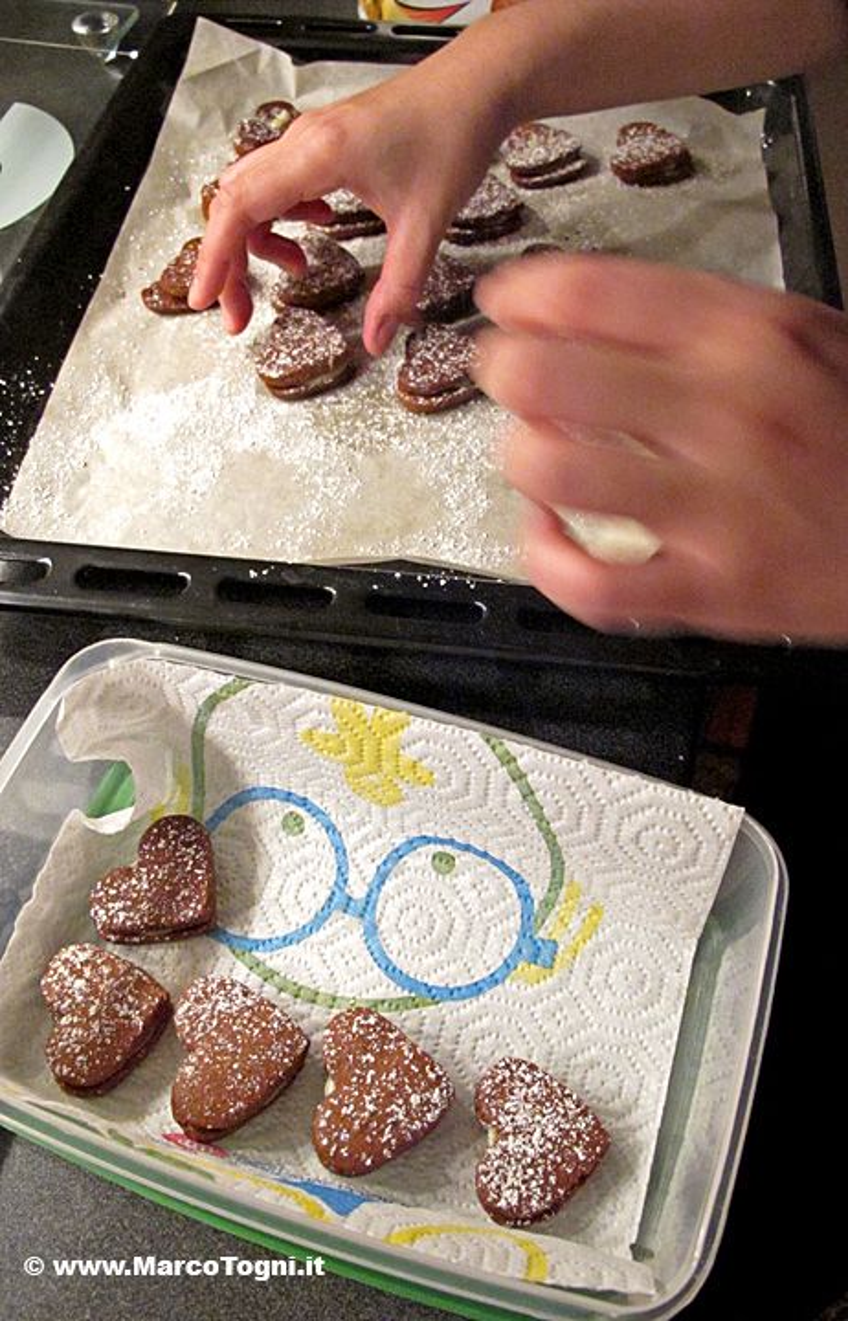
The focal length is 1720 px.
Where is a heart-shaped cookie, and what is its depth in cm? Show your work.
Position in the image: (533, 1142)
Edges: (529, 1061), (535, 1221)
Size in the image = √((535 − 529)² + (1221 − 1061)²) = 160 px
Actual size ≈ 4.8 cm
Depth = focal length × actual size ÷ size in the image = 1720 × 4.8 ÷ 160 = 51.6 cm
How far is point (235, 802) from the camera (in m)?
0.59
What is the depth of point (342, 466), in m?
0.70
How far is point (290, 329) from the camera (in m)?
0.73
